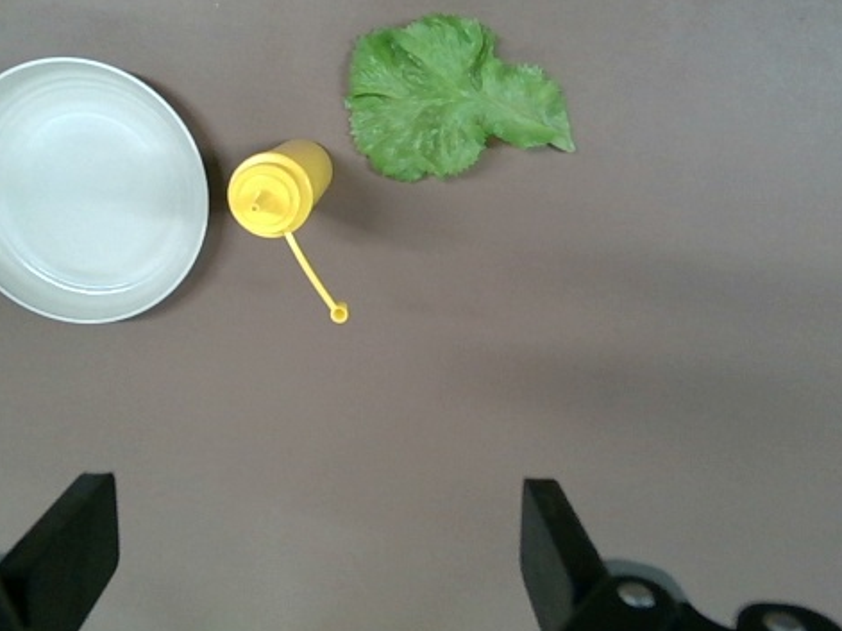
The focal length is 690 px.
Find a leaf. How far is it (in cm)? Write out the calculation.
Position in the image: (431, 95)
Endpoints: (351, 114), (544, 74)
Apparent size = √((544 − 351)² + (114 − 74)²) = 197 px
Actual size ≈ 14.1 cm
Distance from the camera = focal length × actual size / apparent size = 690 × 14.1 / 197 = 49.4 cm
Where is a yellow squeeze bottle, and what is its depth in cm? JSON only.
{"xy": [277, 186], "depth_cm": 37.3}
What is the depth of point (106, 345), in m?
0.561
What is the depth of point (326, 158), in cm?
50.3
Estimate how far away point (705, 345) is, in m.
0.540
